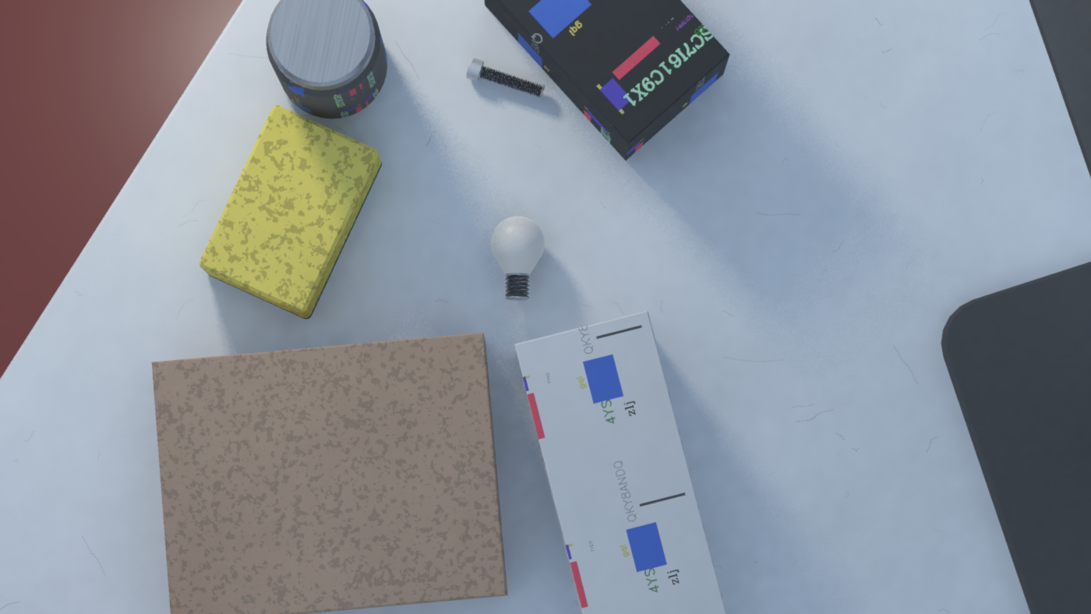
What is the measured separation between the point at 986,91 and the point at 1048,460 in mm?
214

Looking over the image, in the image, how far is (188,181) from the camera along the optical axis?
1.641 meters

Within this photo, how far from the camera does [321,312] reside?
5.358 feet

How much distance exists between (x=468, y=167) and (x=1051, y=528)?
385 millimetres

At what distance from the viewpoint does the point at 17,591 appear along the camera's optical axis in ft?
5.304

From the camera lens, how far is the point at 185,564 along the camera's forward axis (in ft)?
5.142

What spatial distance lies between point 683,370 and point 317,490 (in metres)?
0.219

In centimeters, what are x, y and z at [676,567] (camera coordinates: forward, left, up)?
(154.6, -7.0, -14.0)

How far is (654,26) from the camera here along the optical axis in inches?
62.56

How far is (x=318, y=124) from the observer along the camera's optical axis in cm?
160.7

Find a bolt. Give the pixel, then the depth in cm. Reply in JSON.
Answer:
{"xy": [502, 78], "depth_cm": 163.9}

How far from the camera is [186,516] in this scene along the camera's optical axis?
157.0cm

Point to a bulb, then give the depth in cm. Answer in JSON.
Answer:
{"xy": [517, 252], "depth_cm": 160.8}

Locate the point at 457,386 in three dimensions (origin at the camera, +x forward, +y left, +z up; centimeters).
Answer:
(157.8, 4.8, -4.3)

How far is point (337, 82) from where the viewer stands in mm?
1553

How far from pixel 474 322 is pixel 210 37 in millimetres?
873
